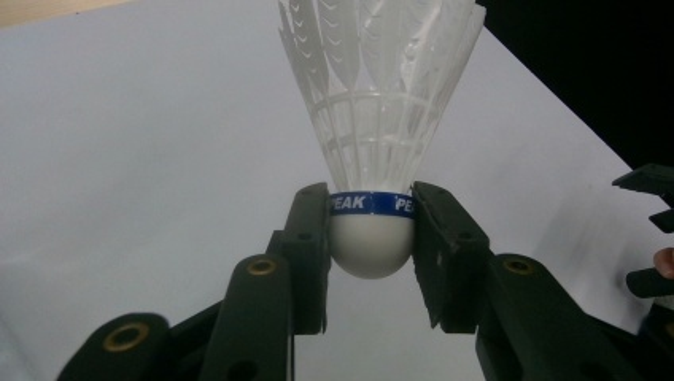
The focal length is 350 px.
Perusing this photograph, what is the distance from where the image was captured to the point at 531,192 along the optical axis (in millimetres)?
338

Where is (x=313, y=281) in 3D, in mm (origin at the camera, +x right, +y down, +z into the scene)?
(-5, 20, 76)

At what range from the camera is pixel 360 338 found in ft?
0.758

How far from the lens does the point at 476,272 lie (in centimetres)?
7.5

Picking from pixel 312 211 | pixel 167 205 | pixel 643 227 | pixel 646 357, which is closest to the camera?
pixel 646 357

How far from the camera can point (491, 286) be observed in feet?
0.230

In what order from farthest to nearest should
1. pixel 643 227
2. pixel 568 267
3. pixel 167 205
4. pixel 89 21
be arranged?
pixel 643 227
pixel 568 267
pixel 89 21
pixel 167 205

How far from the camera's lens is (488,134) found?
1.167ft

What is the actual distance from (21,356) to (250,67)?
242 millimetres

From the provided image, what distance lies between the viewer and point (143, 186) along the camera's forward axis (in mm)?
228

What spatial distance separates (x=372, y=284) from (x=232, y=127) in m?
0.159

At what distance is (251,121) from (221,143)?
0.032m

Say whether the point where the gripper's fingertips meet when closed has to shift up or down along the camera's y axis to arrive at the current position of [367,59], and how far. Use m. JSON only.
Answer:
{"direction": "up", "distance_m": 0.038}

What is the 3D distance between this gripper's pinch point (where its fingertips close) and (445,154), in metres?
0.236

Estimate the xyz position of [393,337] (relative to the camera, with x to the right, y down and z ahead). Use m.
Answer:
(0.039, 0.102, 0.238)

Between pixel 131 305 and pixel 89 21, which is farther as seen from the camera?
pixel 89 21

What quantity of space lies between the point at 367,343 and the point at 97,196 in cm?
20.0

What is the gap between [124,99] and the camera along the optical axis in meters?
0.248

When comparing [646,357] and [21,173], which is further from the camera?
[21,173]

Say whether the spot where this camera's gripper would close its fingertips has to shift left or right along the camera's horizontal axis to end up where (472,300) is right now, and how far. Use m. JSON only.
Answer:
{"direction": "right", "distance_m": 0.021}

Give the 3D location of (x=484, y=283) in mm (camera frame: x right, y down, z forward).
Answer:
(32, 20, 75)

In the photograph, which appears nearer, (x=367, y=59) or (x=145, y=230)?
(x=367, y=59)

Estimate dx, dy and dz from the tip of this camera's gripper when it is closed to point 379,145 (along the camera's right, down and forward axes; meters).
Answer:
(0.001, -0.019, -0.029)

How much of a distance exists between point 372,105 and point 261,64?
0.818 feet

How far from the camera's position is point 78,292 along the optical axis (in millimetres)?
193

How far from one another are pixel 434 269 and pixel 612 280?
0.341m

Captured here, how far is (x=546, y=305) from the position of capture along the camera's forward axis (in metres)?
0.060
